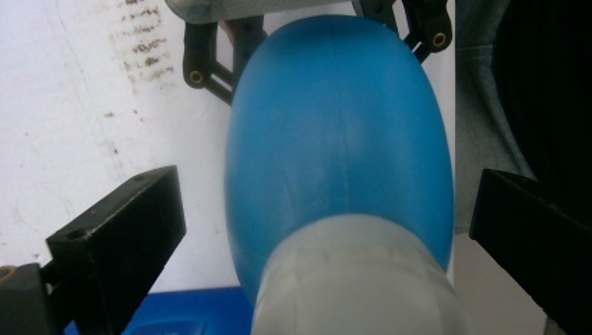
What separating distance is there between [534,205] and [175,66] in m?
0.25

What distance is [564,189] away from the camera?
0.33 meters

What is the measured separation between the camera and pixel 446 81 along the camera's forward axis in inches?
9.50

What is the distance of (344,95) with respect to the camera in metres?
0.09

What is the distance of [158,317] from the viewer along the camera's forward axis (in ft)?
0.90

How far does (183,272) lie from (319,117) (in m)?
0.28

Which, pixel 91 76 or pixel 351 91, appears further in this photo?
pixel 91 76

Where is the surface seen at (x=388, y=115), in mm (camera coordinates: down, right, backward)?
(-15, 27, -87)

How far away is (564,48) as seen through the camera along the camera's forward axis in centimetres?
27.7

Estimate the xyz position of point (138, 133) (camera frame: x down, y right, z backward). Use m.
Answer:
(-0.030, -0.136, -0.261)

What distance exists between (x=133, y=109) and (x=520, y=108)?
0.39 meters

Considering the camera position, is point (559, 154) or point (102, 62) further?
point (559, 154)

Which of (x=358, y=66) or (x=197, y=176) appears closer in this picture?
(x=358, y=66)

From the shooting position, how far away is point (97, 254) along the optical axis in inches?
2.43

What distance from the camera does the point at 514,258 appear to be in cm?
8.0

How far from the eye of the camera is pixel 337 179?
8.4 cm

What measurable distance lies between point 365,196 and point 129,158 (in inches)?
9.85
